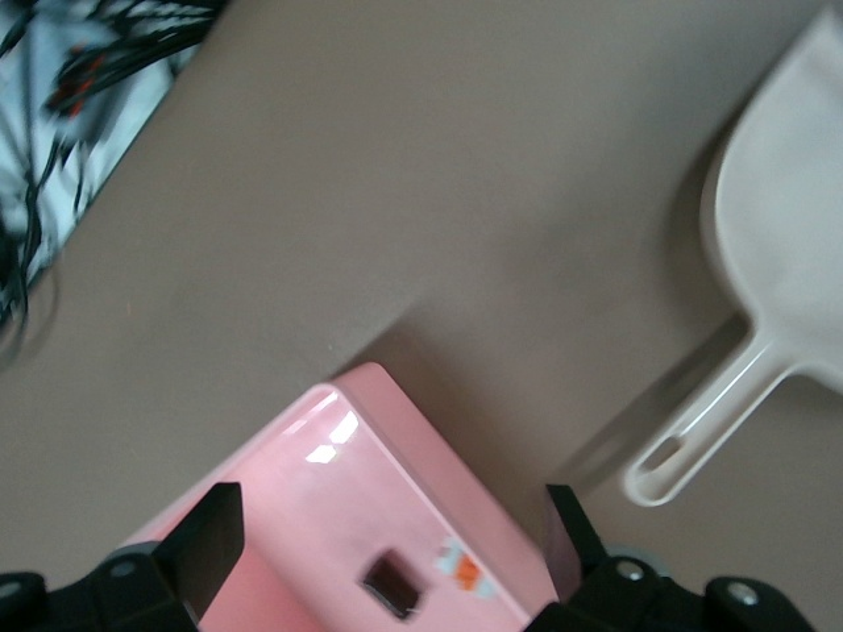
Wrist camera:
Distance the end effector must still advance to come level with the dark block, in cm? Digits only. 26.0
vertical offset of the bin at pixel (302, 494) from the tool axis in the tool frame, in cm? down by 11.8
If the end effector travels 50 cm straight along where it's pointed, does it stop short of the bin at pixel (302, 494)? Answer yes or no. No
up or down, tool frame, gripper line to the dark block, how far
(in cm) down by 19.0
